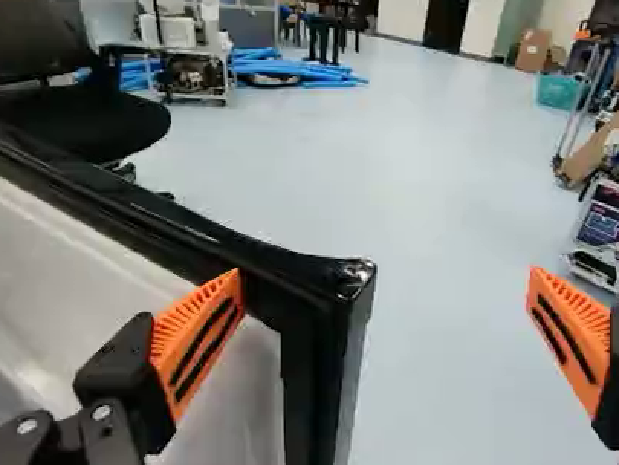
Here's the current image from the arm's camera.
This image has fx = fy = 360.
> distance from camera to pixel (599,153)? Reply in plain English.
Pixel (599,153) lies at roughly 1.78 metres from the camera.
> How far back from the lens is pixel (509,156)? Reply in plain English.
The camera's distance to pixel (509,156) comes out to 2.41 metres.
> Roughly how far is pixel (356,230) from pixel (509,156) in the actual scene? Reply in plain English.
The distance from pixel (356,230) to pixel (509,156) is 1.56 metres.
> Camera-wise, pixel (66,112) or pixel (356,230), which is closer? Reply in plain English.
Between pixel (66,112) and pixel (356,230), the one that comes first in depth is pixel (66,112).
> How far from the camera would you say pixel (52,66) is? Reply in plain English.
Along the camera's viewing axis, pixel (52,66) is 1.43 metres out.
> Compute the depth of pixel (338,2) in camera coordinates. Reply in plain English.
The depth of pixel (338,2) is 5.42 metres.
> What depth would a depth sensor at the camera report for pixel (401,61)? Reply in plain English.
Pixel (401,61) lies at roughly 5.43 metres from the camera.
